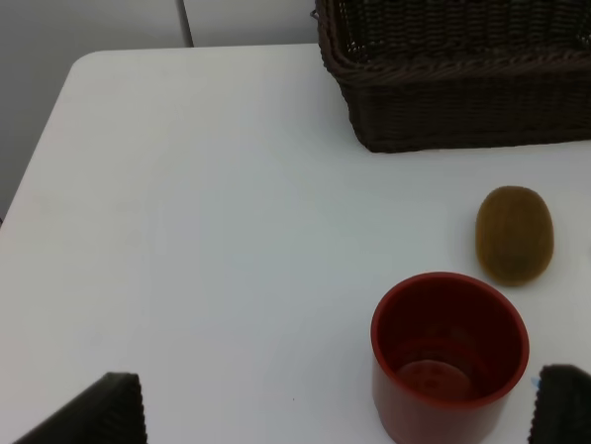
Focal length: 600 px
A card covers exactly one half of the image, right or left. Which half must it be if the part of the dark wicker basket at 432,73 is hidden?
right

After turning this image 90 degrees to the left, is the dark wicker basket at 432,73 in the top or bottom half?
top

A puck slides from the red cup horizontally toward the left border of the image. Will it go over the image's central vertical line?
yes

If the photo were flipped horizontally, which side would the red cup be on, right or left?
left

